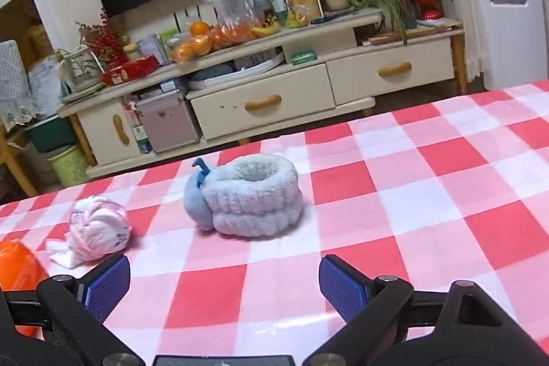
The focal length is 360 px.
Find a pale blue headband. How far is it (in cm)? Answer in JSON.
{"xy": [253, 200], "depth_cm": 24.8}
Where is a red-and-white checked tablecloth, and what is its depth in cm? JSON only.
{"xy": [460, 214], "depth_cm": 20.8}
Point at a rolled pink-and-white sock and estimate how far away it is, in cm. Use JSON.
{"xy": [98, 231], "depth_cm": 29.4}
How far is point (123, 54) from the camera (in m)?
1.483
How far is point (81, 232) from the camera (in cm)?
29.7
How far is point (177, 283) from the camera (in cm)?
25.0
